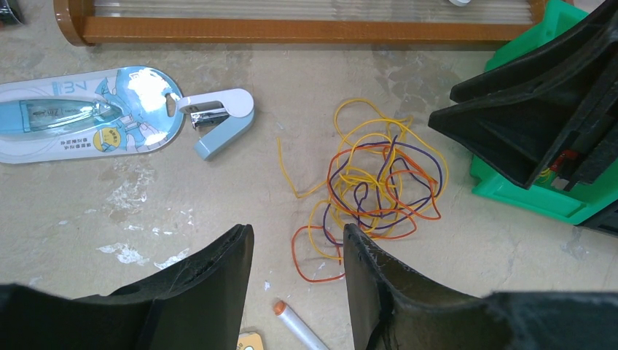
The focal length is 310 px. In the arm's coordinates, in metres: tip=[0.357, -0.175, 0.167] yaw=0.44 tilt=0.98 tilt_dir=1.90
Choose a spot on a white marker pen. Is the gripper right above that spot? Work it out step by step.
White marker pen: at (284, 311)
Going straight down, the gripper lands at: (277, 226)
Gap right in the picture ~ 0.008 m
Gap up in the picture ~ -0.075 m
Picture right, in the arm's axes = (cos(yaw), sin(yaw)) = (cos(0.44), sin(0.44)) = (0.905, 0.426)
Picture up, in the arm's axes = (-sin(yaw), cos(yaw)) = (-0.426, 0.905)
Move = gap right * picture right + gap up * picture up = 0.008 * (0.905, 0.426) + (-0.075) * (-0.426, 0.905) = (0.039, -0.064) m
Goal = tip + move = (0.357, -0.175) + (0.039, -0.064) = (0.396, -0.239) m
Length of the move = sqrt(0.039**2 + (-0.064)**2) = 0.075 m
Lined up (within 0.02 m)? 0.075 >= 0.02, so no
